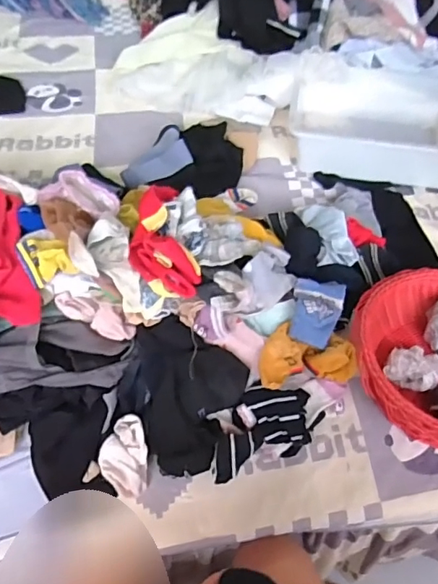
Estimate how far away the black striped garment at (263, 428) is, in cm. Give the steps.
Edge pixels: (218, 440), (311, 440)
Real size: about 11.8 cm
Apparent size = 311 - 218 = 93 px
Focal length: about 490 px
Distance from the camera = focal length * real size / apparent size = 490 * 11.8 / 93 = 62.2 cm
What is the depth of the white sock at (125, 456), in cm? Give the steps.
Edge pixels: (129, 414), (126, 498)
Real size: about 10.4 cm
Apparent size = sqrt((129 - 126)^2 + (498 - 414)^2) = 84 px
Distance from the camera = focal length * real size / apparent size = 490 * 10.4 / 84 = 60.7 cm
